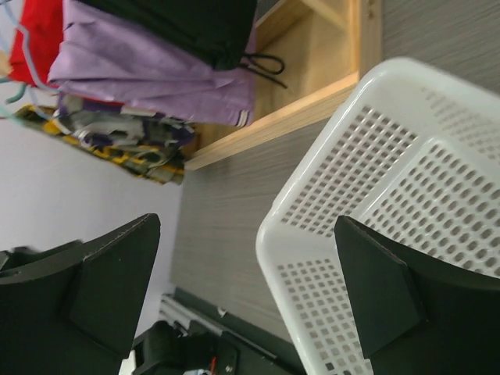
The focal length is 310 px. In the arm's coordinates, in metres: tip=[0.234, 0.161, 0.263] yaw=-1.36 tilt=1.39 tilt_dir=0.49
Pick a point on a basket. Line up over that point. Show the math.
Basket: pixel (403, 160)
Where the gripper would land: (467, 262)
Error right in the image ~ -0.036 m
Error up in the image ~ 0.116 m
Image right, in the arm's axes = (cos(yaw), sin(yaw)) = (cos(-1.36), sin(-1.36)) = (0.209, -0.978)
Image up, in the arm's axes = (-sin(yaw), cos(yaw)) = (0.978, 0.209)
Move = error right * image right + error up * image up = -0.036 * (0.209, -0.978) + 0.116 * (0.978, 0.209) = (0.106, 0.059) m
Goal = tip + move = (0.234, 0.161) + (0.106, 0.059) = (0.340, 0.220) m
Length of the move = sqrt(0.106**2 + 0.059**2) = 0.121 m
Lined up to begin with (within 0.02 m)? 0.121 >= 0.02, so no
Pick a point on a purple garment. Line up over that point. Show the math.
Purple garment: pixel (110, 60)
Where the gripper would land: (467, 262)
Error right in the image ~ -0.227 m
Error up in the image ~ 0.248 m
Image right, in the arm's axes = (cos(yaw), sin(yaw)) = (cos(-1.36), sin(-1.36)) = (0.209, -0.978)
Image up, in the arm's axes = (-sin(yaw), cos(yaw)) = (0.978, 0.209)
Move = error right * image right + error up * image up = -0.227 * (0.209, -0.978) + 0.248 * (0.978, 0.209) = (0.195, 0.274) m
Goal = tip + move = (0.234, 0.161) + (0.195, 0.274) = (0.429, 0.435) m
Length of the move = sqrt(0.195**2 + 0.274**2) = 0.336 m
Lined up to begin with (within 0.02 m)? 0.336 >= 0.02, so no
